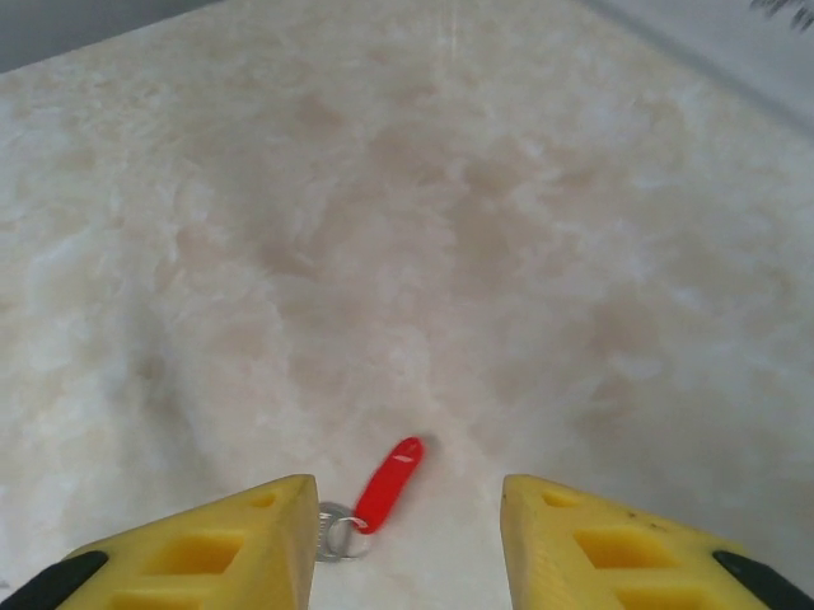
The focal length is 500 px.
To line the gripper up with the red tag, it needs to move 1.4 centimetres left.
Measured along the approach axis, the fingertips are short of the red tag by 9.3 centimetres.
